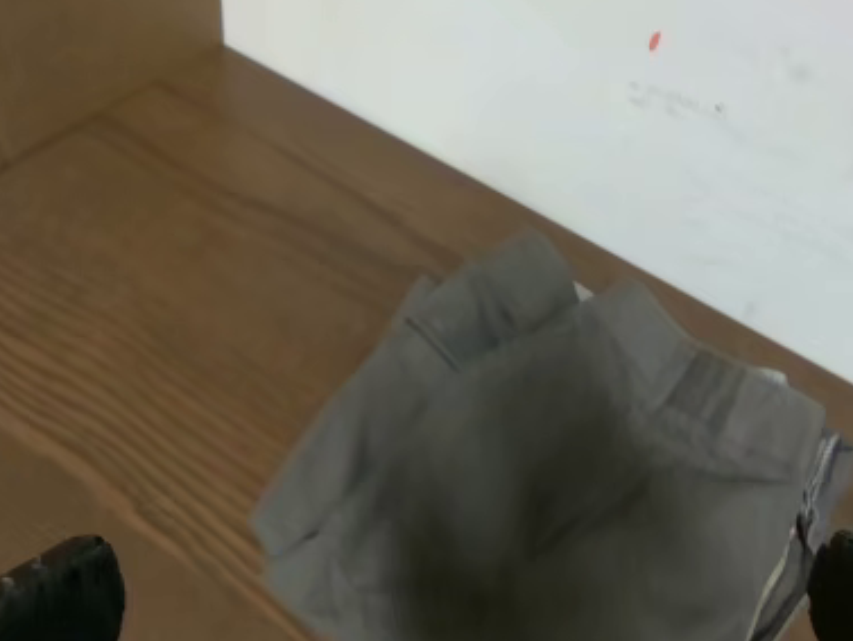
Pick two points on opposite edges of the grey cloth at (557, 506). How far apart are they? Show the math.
Actual size ≈ 25.3 cm
Endpoints: (348, 380), (775, 637)
Size in the image = √((775 − 348)² + (637 − 380)²) = 498 px
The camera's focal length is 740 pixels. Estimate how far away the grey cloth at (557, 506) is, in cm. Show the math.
Distance from the camera = focal length × actual size ÷ size in the image = 740 × 25.3 ÷ 498 = 37.6 cm
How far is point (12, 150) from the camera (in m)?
0.514
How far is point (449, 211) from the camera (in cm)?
56.9
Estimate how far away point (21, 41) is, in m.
0.480
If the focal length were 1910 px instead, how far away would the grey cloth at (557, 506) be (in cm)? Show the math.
Distance from the camera = focal length × actual size ÷ size in the image = 1910 × 25.3 ÷ 498 = 97.0 cm
